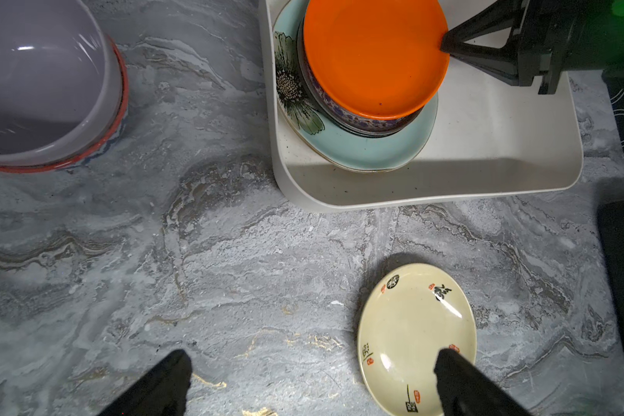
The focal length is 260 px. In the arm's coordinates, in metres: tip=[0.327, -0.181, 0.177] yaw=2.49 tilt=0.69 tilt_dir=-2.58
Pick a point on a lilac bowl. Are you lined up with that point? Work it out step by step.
Lilac bowl: pixel (23, 80)
Where the gripper would land if it went straight down: (264, 304)
Gap right in the image: about -0.186 m
Gap up in the image: about 0.161 m
Image right, in the arm's axes = (cos(yaw), sin(yaw)) = (cos(2.49), sin(2.49)) = (-0.795, 0.606)
Image up, in the arm's axes = (-sin(yaw), cos(yaw)) = (-0.606, -0.795)
Move = gap right * image right + gap up * image up = -0.186 * (-0.795, 0.606) + 0.161 * (-0.606, -0.795) = (0.050, -0.241) m
Goal = tip + move = (0.327, -0.181) + (0.050, -0.241) = (0.377, -0.422) m
Length of the move = sqrt(0.050^2 + (-0.241)^2) = 0.246 m
Lined up (within 0.02 m)? 0.246 >= 0.02, so no
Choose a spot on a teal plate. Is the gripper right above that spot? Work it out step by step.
Teal plate: pixel (371, 152)
Where the gripper would land if it went straight down: (264, 304)
Gap right in the image: about 0.107 m
Gap up in the image: about 0.147 m
Image right, in the arm's axes = (cos(yaw), sin(yaw)) = (cos(2.49), sin(2.49)) = (-0.795, 0.606)
Image up, in the arm's axes = (-sin(yaw), cos(yaw)) = (-0.606, -0.795)
Move = gap right * image right + gap up * image up = 0.107 * (-0.795, 0.606) + 0.147 * (-0.606, -0.795) = (-0.174, -0.052) m
Goal = tip + move = (0.327, -0.181) + (-0.174, -0.052) = (0.153, -0.233) m
Length of the move = sqrt((-0.174)^2 + (-0.052)^2) = 0.182 m
Lined up (within 0.02 m)? 0.182 >= 0.02, so no
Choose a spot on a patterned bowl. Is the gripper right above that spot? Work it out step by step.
Patterned bowl: pixel (351, 116)
Where the gripper would land if it went straight down: (264, 304)
Gap right in the image: about 0.076 m
Gap up in the image: about 0.172 m
Image right, in the arm's axes = (cos(yaw), sin(yaw)) = (cos(2.49), sin(2.49)) = (-0.795, 0.606)
Image up, in the arm's axes = (-sin(yaw), cos(yaw)) = (-0.606, -0.795)
Move = gap right * image right + gap up * image up = 0.076 * (-0.795, 0.606) + 0.172 * (-0.606, -0.795) = (-0.165, -0.091) m
Goal = tip + move = (0.327, -0.181) + (-0.165, -0.091) = (0.162, -0.272) m
Length of the move = sqrt((-0.165)^2 + (-0.091)^2) = 0.188 m
Lined up (within 0.02 m)? 0.188 >= 0.02, so no
